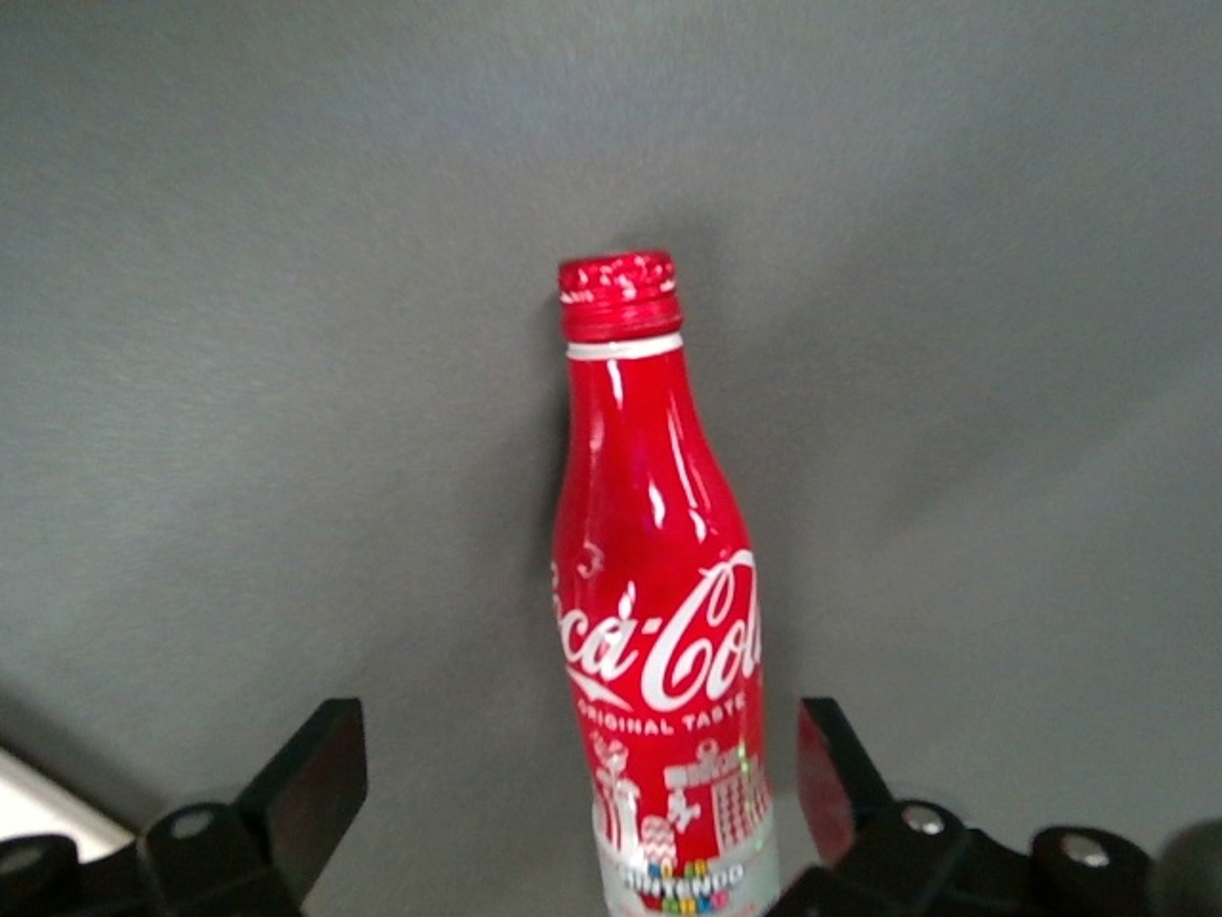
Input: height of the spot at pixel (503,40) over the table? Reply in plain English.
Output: Measured up from the table, the spot at pixel (503,40) is at 0 inches.
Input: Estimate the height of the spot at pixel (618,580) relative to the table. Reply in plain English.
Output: The spot at pixel (618,580) is 2 inches above the table.
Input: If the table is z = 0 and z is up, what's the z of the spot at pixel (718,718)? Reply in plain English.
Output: The spot at pixel (718,718) is 2 inches above the table.
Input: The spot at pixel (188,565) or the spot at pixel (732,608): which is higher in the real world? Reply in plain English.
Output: Of the spot at pixel (188,565) and the spot at pixel (732,608), the spot at pixel (732,608) is higher.
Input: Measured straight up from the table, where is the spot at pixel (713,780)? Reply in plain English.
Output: Relative to the table, the height of the spot at pixel (713,780) is 2 inches.
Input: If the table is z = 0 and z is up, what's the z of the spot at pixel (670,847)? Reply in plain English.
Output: Measured up from the table, the spot at pixel (670,847) is at 2 inches.
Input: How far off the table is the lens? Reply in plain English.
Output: The camera is 8 inches above the table.
